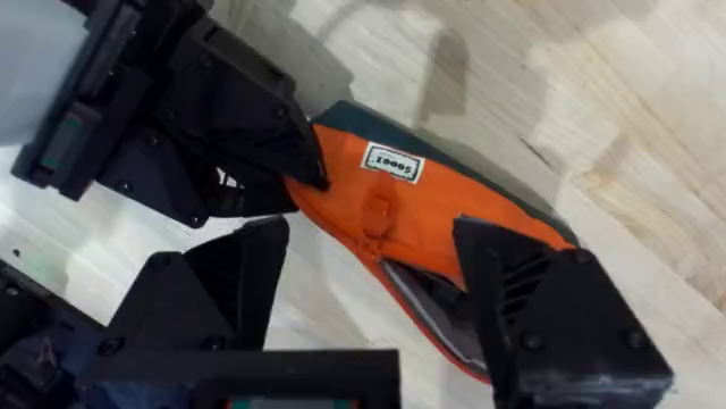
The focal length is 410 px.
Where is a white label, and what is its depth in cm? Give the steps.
Pixel: (387, 159)
Edge pixels: (364, 153), (421, 171)
Size in pixels = √((421 - 364)² + (171 - 153)²) = 60 px
Real size ≈ 3.6 cm
Distance from the camera = focal length · real size / size in pixels = 410 · 3.6 / 60 = 24.6 cm
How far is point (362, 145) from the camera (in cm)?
25.6
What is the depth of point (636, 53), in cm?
25.2
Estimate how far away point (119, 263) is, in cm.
36.7
